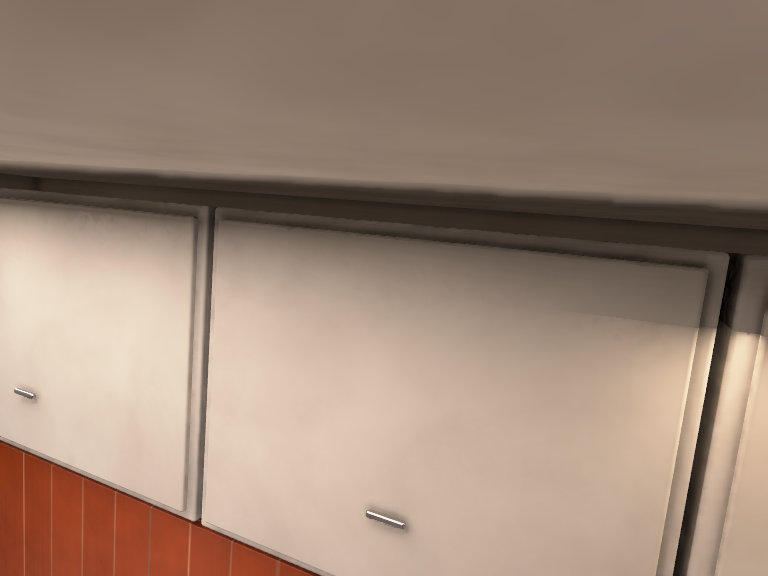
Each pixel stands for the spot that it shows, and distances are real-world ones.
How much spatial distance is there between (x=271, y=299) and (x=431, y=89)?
3.239 ft

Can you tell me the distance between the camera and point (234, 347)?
1288mm

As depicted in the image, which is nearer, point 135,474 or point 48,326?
point 135,474

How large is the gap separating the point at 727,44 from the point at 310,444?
3.832ft

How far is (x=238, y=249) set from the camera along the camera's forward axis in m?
1.26

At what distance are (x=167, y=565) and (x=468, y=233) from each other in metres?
1.39

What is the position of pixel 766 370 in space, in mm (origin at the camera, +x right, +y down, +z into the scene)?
(634, 137, 827)

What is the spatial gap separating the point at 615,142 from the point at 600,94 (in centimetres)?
14.7

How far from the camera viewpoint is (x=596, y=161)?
0.52 m

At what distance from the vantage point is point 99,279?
1.48 meters

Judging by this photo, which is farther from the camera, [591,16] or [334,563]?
[334,563]

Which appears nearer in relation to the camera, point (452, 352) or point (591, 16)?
point (591, 16)

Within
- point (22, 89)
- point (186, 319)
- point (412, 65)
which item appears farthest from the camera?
point (186, 319)

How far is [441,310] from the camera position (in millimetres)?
1050

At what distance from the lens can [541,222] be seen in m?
1.80

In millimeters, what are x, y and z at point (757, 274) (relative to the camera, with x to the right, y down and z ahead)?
(626, -23, 836)

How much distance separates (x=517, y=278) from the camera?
980mm

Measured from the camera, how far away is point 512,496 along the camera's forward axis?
3.349 ft

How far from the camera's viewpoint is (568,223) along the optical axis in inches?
69.41

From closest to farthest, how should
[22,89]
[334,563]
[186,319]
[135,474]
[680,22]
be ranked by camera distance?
[680,22] < [22,89] < [334,563] < [186,319] < [135,474]

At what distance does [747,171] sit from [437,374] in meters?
0.69

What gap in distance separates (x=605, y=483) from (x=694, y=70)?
0.90 m

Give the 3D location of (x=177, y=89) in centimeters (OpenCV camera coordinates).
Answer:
(-14.9, -14.3, 36.0)
